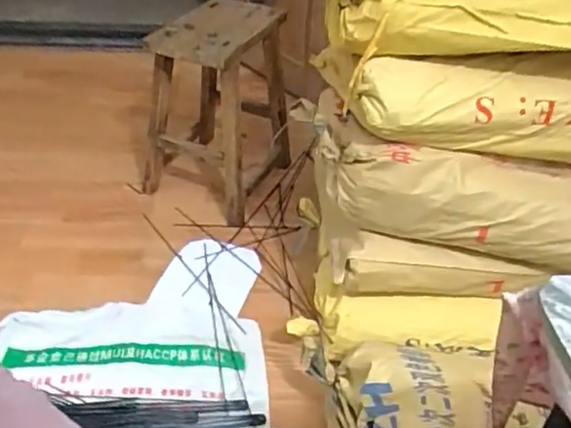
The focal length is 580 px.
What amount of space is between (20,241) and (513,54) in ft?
4.615

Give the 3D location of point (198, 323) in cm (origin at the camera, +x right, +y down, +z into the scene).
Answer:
(-20.6, 25.7, 138.6)

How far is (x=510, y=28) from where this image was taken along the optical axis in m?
0.979

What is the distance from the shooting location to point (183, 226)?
5.736ft

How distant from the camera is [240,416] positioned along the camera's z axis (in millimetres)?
1202

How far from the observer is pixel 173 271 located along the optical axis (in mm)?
1521

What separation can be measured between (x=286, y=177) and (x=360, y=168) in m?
0.810

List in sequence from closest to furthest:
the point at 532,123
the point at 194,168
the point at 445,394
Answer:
1. the point at 445,394
2. the point at 532,123
3. the point at 194,168

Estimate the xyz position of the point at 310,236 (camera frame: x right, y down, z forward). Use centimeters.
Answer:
(7.2, 6.4, 170.9)

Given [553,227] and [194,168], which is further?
[194,168]

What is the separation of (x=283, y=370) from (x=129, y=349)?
1.137ft

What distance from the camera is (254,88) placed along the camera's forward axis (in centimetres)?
279.7

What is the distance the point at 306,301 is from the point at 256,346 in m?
0.167

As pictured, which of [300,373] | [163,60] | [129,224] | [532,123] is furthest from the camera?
[129,224]

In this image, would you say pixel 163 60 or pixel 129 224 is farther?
pixel 129 224

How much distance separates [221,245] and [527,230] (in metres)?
0.819

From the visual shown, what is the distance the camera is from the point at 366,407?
1004 mm

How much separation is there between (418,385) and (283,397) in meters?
0.383

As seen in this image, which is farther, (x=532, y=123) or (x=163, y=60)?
(x=163, y=60)

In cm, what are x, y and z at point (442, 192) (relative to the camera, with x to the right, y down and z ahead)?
(28.8, -4.0, 108.6)

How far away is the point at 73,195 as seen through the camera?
1.875m

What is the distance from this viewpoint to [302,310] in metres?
1.415

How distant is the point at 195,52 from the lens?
1.450 metres
